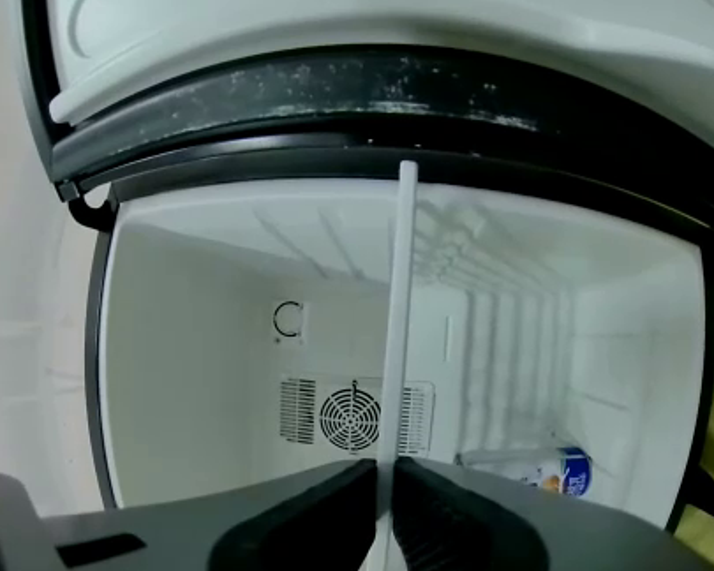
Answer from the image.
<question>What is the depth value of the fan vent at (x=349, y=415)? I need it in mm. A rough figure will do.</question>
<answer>301 millimeters or so.</answer>
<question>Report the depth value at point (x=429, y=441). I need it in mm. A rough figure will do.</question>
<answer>292 millimeters from the camera.</answer>
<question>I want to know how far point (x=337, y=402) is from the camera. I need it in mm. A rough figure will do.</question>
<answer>It's roughly 309 millimeters from the lens.</answer>
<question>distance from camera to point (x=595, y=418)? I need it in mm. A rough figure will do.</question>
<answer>Roughly 174 millimeters.</answer>
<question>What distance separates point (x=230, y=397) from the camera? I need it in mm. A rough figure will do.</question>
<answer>Around 281 millimeters.</answer>
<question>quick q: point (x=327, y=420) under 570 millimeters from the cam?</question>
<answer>Yes</answer>
